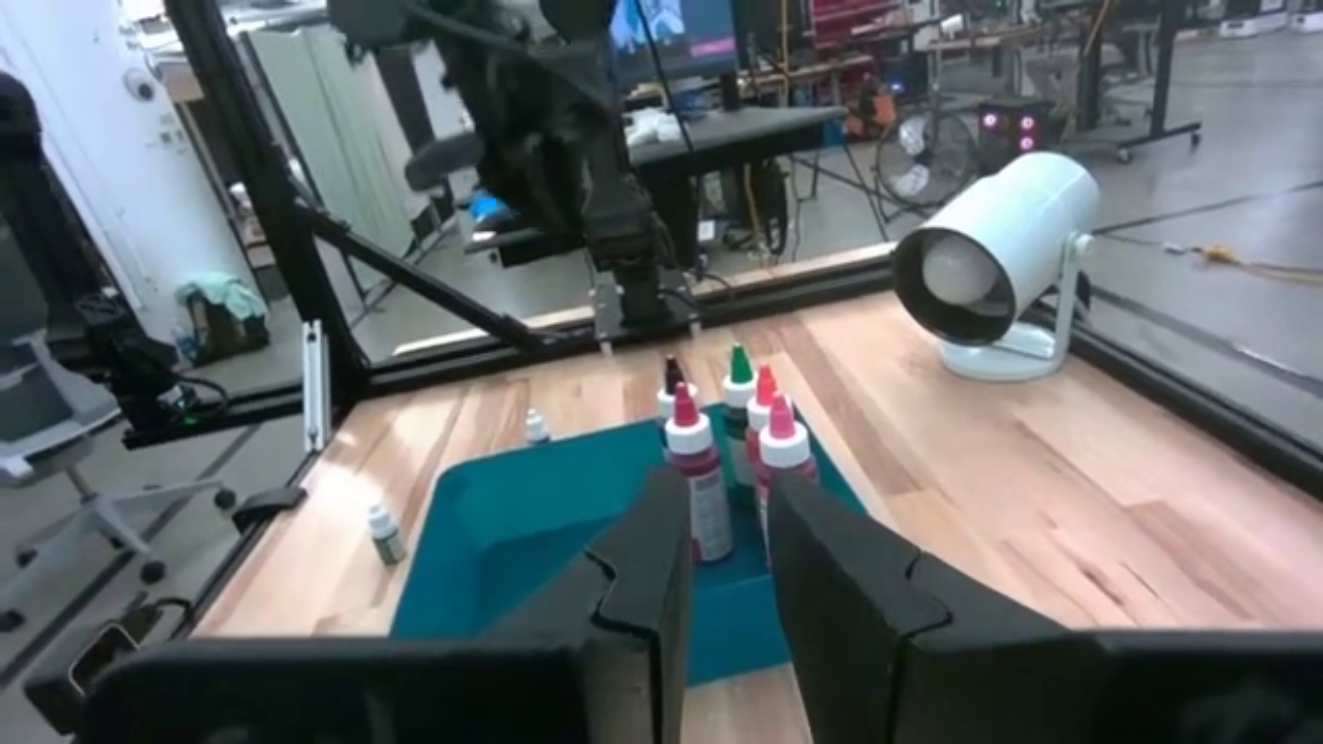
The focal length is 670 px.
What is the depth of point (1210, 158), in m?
3.758
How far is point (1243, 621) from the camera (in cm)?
32.7
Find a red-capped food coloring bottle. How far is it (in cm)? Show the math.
Pixel: (782, 441)
Edges: (761, 470), (817, 470)
Size in pixels = 817 − 761 = 56 px
True size ≈ 3.1 cm
Distance = focal length × true size ÷ size in pixels = 670 × 3.1 ÷ 56 = 37.1 cm
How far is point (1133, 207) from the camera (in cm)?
338.6
